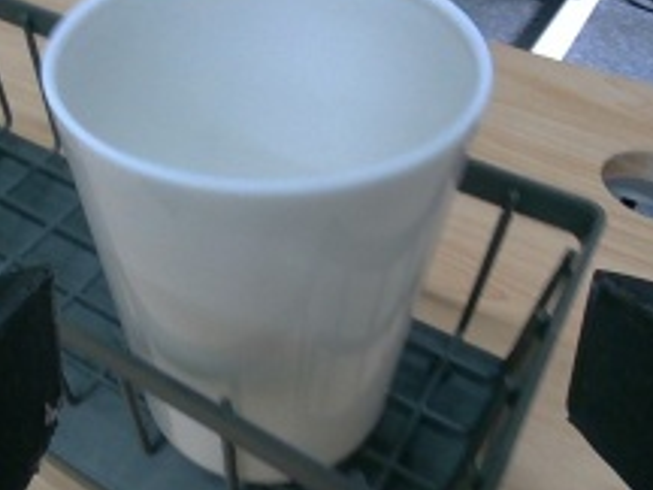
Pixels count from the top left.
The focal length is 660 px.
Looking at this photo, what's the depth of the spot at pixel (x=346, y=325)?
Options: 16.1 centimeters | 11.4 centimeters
11.4 centimeters

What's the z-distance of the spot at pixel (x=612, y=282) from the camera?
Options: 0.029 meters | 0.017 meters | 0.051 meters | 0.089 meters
0.089 meters

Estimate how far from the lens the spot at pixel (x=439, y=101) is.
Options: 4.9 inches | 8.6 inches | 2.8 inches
4.9 inches

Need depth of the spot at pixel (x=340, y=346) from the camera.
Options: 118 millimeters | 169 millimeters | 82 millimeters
118 millimeters

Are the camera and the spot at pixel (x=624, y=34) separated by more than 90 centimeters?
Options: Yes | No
Yes

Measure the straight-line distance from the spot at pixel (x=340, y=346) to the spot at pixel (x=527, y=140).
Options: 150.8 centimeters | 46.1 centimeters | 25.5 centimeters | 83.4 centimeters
25.5 centimeters

